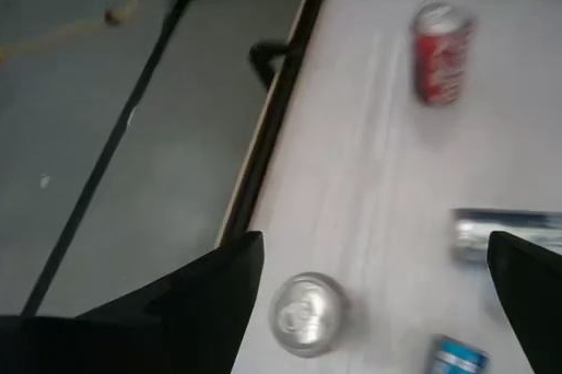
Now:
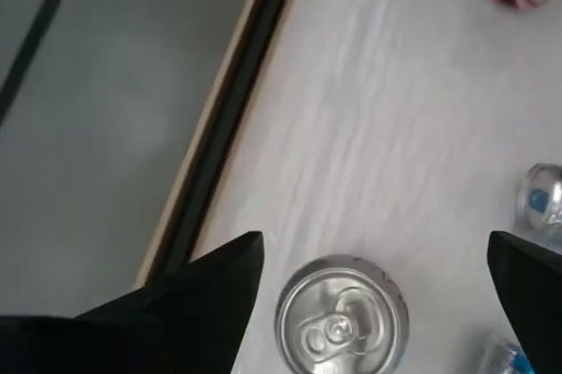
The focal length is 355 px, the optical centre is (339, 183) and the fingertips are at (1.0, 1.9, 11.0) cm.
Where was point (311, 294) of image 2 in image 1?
[289, 292]
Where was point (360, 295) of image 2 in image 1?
[316, 291]
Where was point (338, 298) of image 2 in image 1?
[304, 294]
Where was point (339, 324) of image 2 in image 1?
[304, 308]
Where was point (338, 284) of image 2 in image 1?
[304, 286]
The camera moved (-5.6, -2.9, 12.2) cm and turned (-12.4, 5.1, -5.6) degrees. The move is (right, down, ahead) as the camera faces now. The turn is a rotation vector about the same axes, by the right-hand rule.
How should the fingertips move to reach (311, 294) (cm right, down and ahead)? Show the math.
Match in image 1: (289, 292)
Lens distortion: small
Corrected for the turn = (289, 292) rotated by (12.4, -5.1, 5.6) degrees = (252, 206)
Shift in y = 206 - 294 = -88 px
Pixels from centre = 206 - 183 = 23 px
Depth = (focal length * move down - pixels from centre * move ahead) / shift = (355 * (-2.9) - 23 * 12.2) / (-88) = (-1029.5 - 280.6) / (-88) = -1310.1 / (-88) = 14.9 cm
Right of the camera = (x - centre x) * depth / focal length = (311 - 339) * 14.9 / 355 = -1.2 cm
Down from the camera = (y - centre y) * depth / focal length = (294 - 183) * 14.9 / 355 = 4.7 cm
From the fingertips = (right, down, depth) - fingertips = (-1.2, 4.7, 14.9) - (1.0, 1.9, 11.0) = (-2.2, 2.8, 3.9) cm
Is that point where the fingertips would close? no
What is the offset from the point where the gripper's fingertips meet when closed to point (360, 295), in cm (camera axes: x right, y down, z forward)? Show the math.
Match in image 1: (316, 291)
Lens distortion: small
Corrected for the turn = (316, 291) rotated by (12.4, -5.1, 5.6) degrees = (279, 208)
Shift in y = 208 - 295 = -87 px
Pixels from centre = 208 - 183 = 25 px
Depth = (focal length * move down - pixels from centre * move ahead) / shift = (355 * (-2.9) - 25 * 12.2) / (-87) = (-1029.5 - 305) / (-87) = -1334.5 / (-87) = 15.3 cm
Right of the camera = (x - centre x) * depth / focal length = (360 - 339) * 15.3 / 355 = 0.9 cm
Down from the camera = (y - centre y) * depth / focal length = (295 - 183) * 15.3 / 355 = 4.8 cm
From the fingertips = (right, down, depth) - fingertips = (0.9, 4.8, 15.3) - (1.0, 1.9, 11.0) = (-0.1, 2.9, 4.3) cm
Is that point where the fingertips would close? no
